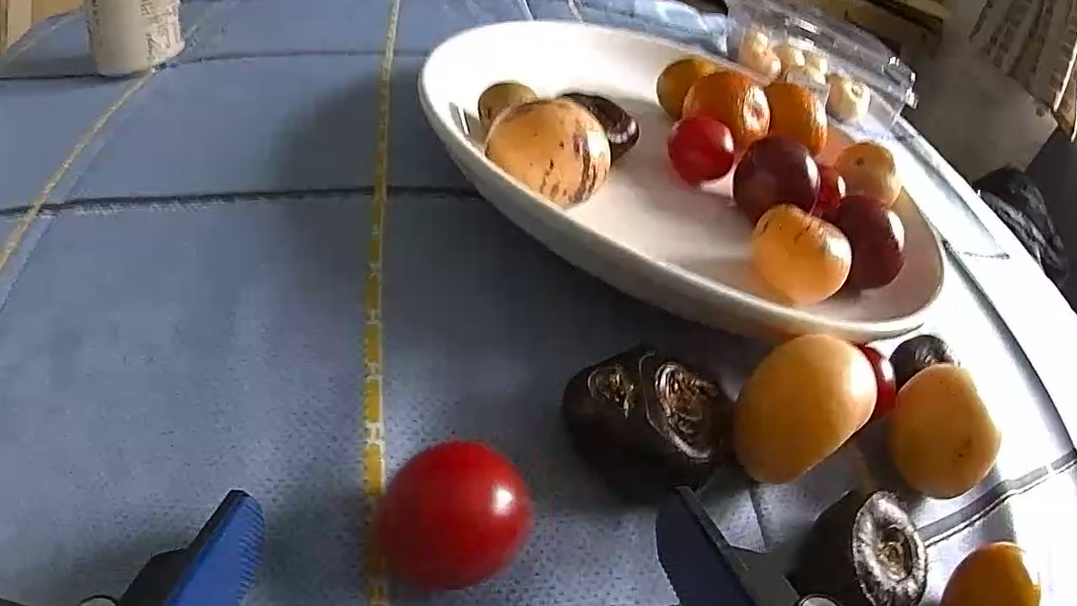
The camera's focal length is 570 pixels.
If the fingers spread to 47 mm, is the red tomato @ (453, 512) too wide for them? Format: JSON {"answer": false}
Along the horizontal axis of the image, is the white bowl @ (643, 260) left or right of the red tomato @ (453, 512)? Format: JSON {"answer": "right"}
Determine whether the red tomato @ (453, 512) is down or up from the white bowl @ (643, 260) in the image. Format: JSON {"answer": "down"}
